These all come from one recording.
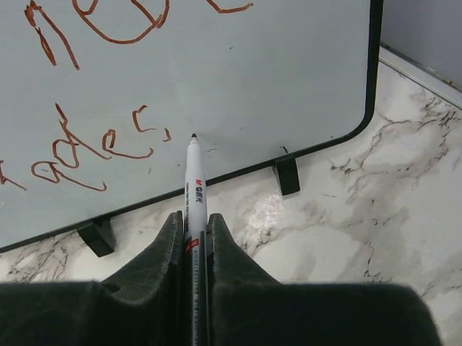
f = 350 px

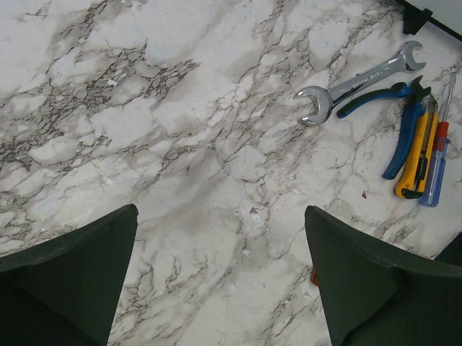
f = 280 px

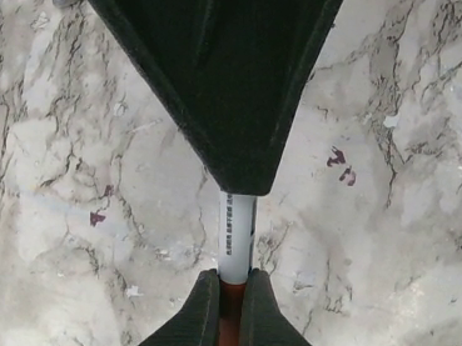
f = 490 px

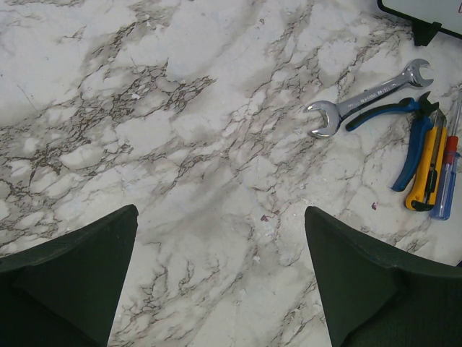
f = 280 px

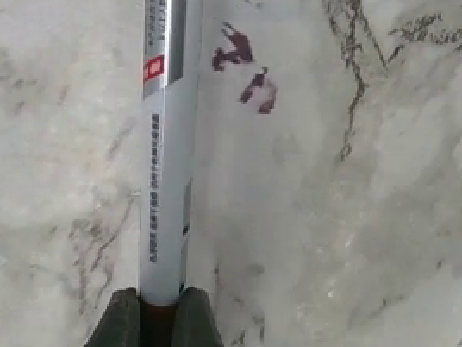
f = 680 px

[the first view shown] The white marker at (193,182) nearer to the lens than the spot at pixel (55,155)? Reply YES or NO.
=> YES
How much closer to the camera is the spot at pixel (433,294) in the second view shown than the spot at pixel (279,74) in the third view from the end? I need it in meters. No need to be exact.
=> 0.05 meters
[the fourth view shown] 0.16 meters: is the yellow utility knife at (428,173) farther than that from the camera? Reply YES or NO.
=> YES
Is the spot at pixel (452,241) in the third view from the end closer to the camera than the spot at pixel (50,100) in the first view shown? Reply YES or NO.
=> NO
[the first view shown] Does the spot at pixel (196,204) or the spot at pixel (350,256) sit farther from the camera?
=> the spot at pixel (350,256)
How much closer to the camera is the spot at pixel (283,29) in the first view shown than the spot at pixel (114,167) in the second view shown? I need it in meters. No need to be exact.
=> 0.11 meters
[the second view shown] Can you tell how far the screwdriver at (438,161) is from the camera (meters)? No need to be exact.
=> 0.38 meters
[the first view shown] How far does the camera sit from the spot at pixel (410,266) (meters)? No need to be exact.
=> 0.23 meters
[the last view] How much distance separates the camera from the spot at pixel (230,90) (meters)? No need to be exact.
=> 0.16 meters
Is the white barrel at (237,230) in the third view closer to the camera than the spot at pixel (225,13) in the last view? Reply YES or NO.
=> YES
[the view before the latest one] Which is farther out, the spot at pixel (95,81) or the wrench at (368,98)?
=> the wrench at (368,98)
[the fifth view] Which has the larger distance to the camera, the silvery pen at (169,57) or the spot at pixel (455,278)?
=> the spot at pixel (455,278)
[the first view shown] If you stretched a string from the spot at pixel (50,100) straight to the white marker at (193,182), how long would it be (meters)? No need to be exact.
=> 0.08 meters
